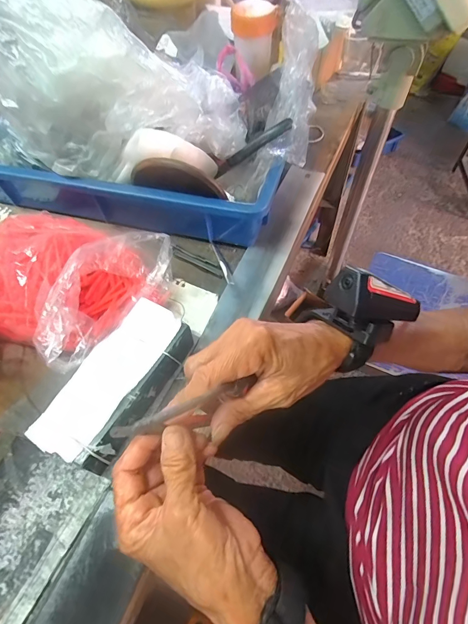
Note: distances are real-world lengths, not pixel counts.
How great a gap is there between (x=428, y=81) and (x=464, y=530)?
2.267m

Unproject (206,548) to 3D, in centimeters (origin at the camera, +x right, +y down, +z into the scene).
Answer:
(-1.5, 13.1, 19.9)

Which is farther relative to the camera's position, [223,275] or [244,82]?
[244,82]

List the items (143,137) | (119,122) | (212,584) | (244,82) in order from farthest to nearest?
1. (244,82)
2. (143,137)
3. (119,122)
4. (212,584)

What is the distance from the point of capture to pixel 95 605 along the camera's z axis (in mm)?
264

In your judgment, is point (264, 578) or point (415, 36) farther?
point (415, 36)

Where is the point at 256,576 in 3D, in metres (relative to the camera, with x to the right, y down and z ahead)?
(0.013, 0.154, 0.210)

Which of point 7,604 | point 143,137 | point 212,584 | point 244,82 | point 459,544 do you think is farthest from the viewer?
point 244,82

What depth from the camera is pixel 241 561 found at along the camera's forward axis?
0.206 meters

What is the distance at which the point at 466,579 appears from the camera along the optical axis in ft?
0.740

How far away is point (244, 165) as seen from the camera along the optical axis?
0.487 meters

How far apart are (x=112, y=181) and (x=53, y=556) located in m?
0.378

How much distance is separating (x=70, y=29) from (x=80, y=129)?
0.094 m

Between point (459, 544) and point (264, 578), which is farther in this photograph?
point (459, 544)

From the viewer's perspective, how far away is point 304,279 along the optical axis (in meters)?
1.235

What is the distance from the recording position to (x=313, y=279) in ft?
4.067

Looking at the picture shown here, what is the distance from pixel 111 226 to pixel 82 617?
1.360 feet

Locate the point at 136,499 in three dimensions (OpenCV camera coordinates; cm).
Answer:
(-6.2, 11.9, 22.9)

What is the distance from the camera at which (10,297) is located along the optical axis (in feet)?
1.129

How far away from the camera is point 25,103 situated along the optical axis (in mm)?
360

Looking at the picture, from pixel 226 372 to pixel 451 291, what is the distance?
1.049 m

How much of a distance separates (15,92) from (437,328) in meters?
0.462

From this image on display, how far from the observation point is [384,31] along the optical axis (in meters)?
0.458
